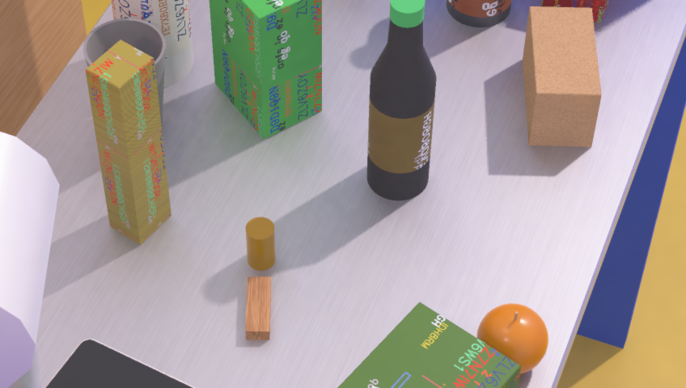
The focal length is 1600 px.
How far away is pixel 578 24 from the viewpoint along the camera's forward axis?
158.9 centimetres

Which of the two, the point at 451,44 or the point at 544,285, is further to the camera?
the point at 451,44

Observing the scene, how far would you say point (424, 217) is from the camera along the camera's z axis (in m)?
1.52

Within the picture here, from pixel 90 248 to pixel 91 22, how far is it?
134.3 centimetres

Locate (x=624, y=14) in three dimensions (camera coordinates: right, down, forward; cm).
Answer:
(30.0, -19.1, 170.8)

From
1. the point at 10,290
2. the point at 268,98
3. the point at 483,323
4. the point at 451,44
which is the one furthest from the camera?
the point at 451,44

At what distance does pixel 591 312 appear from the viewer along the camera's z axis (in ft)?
7.58

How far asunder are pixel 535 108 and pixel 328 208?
0.22 metres

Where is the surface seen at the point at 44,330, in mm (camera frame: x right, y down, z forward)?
(-267, 122, 1434)

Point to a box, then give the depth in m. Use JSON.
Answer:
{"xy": [129, 140], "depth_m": 1.391}

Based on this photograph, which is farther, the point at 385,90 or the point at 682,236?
the point at 682,236

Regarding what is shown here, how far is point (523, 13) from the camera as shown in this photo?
170.8 centimetres

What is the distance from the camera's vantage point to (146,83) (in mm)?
1371

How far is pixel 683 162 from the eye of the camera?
2.58 metres

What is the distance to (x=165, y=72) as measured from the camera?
1.62 metres

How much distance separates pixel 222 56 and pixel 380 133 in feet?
0.67

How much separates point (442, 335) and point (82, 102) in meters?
0.49

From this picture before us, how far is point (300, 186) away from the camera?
5.075 ft

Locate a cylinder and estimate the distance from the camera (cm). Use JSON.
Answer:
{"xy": [260, 243], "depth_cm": 145.0}
